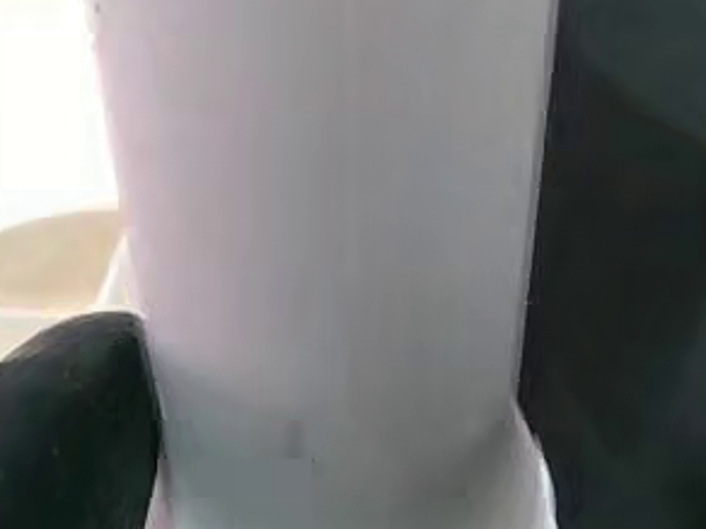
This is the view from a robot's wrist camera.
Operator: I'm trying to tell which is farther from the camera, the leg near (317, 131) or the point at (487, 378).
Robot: the point at (487, 378)
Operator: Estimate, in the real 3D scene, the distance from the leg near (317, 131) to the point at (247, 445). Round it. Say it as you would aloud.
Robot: three centimetres
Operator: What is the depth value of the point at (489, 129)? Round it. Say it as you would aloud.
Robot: eight centimetres
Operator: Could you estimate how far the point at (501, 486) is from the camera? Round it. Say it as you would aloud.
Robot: eleven centimetres
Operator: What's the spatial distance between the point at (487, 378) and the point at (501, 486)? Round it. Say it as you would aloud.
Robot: two centimetres
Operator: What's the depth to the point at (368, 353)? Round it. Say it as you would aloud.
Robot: eight centimetres
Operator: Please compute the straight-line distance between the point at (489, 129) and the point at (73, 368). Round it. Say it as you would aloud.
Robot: four centimetres
